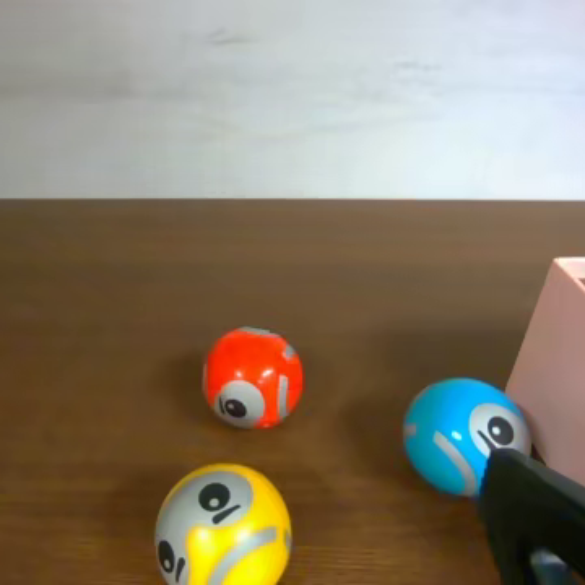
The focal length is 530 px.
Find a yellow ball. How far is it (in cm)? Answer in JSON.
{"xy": [225, 522], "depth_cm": 20.3}
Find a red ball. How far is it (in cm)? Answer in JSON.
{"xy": [254, 366], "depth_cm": 29.1}
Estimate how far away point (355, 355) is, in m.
0.38
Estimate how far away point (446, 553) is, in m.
0.25
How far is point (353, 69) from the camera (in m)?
0.54
